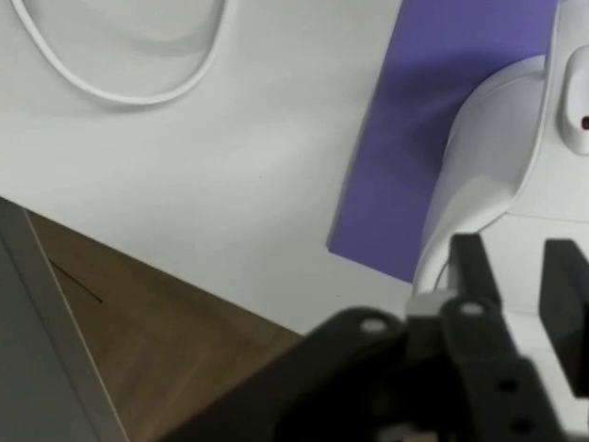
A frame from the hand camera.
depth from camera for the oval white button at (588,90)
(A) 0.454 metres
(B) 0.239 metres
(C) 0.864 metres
B
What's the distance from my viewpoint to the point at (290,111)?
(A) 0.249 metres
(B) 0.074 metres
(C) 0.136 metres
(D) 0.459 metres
D
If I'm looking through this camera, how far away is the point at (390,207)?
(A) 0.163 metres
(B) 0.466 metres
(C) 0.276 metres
B
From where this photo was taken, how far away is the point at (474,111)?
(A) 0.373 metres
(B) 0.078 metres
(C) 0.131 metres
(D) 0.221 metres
A
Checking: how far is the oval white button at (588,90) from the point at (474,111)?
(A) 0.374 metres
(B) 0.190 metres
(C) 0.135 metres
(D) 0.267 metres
C
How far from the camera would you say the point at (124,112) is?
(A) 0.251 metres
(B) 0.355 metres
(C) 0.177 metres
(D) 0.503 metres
D
